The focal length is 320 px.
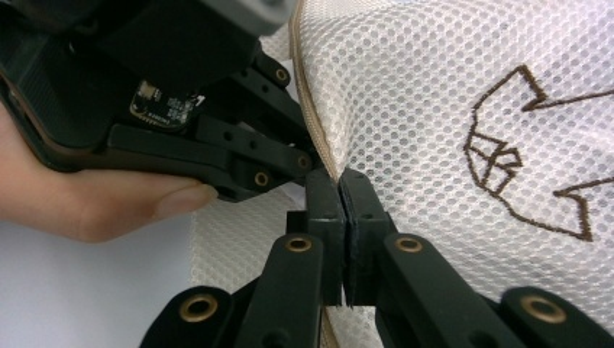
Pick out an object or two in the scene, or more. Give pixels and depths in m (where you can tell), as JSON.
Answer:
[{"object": "mesh", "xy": [435, 80]}, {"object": "brown stitched emblem", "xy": [522, 145], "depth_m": 0.138}]

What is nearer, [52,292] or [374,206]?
[374,206]

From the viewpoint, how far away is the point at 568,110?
13.7cm

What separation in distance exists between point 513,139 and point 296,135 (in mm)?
97

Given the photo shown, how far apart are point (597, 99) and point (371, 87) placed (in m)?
0.097

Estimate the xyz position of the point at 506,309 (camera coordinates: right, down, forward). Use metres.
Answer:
(0.044, 0.029, 0.068)

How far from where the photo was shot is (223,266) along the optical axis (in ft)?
0.494

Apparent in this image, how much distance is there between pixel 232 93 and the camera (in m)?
0.109

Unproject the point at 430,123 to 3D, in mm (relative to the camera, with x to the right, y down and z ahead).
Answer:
(55, -22, 137)

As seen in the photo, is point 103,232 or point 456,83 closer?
point 103,232

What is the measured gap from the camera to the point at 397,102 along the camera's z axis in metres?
0.136

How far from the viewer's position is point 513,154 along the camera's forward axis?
13.8 centimetres

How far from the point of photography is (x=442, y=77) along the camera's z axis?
0.135m

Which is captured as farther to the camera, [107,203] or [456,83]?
[456,83]

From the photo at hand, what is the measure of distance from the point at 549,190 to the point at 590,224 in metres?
0.019

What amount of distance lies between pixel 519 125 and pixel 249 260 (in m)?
0.137

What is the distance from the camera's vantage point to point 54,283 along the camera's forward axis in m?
0.144

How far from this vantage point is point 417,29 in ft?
0.439
